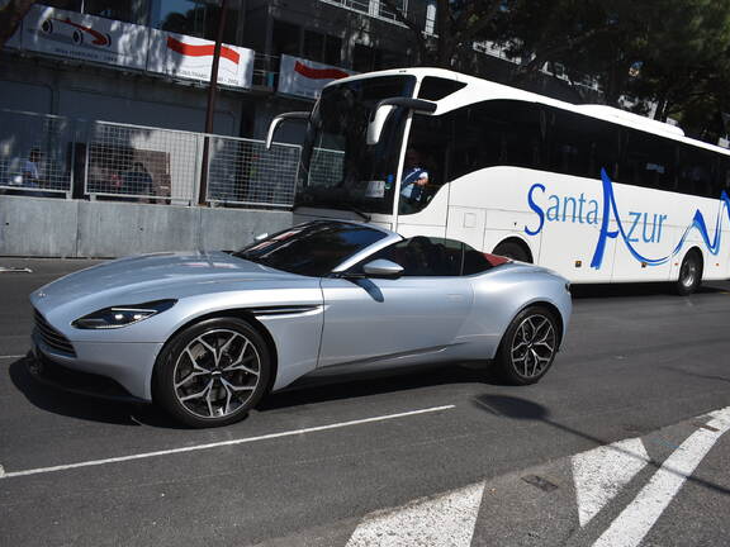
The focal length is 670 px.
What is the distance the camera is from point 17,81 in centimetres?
2127

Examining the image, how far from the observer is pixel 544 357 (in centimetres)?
624

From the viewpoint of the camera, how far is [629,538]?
337cm

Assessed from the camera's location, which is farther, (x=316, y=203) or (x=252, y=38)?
(x=252, y=38)

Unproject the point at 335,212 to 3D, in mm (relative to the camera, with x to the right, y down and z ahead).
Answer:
(-415, -857, 9365)

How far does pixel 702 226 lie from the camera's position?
14.6 metres

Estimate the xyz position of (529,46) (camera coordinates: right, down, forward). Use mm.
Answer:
(5714, -7919, 23296)

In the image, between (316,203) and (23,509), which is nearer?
(23,509)

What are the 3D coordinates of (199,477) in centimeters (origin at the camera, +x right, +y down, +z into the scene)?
(-90, 112, 368)

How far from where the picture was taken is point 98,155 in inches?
493

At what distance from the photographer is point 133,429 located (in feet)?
14.0

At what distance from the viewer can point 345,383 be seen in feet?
17.4

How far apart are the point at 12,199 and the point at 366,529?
1071 cm

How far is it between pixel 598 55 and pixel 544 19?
11.2ft

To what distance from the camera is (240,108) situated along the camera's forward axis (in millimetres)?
26010

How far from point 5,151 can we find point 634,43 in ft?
63.4

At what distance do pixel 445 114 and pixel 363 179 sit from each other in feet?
4.99

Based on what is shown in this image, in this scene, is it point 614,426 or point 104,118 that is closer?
point 614,426

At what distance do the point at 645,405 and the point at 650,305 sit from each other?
292 inches

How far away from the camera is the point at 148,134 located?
13166 millimetres

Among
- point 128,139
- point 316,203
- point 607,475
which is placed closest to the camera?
point 607,475

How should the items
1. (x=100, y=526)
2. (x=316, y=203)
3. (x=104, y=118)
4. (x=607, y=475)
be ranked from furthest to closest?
(x=104, y=118), (x=316, y=203), (x=607, y=475), (x=100, y=526)

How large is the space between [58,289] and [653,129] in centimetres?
1166
